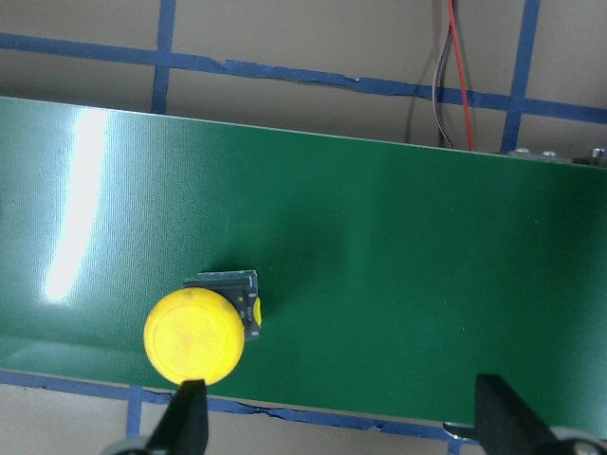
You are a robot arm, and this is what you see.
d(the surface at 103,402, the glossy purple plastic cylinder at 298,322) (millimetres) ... Glossy purple plastic cylinder not found
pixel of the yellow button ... 194,337
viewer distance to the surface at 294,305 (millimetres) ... 241
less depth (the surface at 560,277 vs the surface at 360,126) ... surface at 560,277
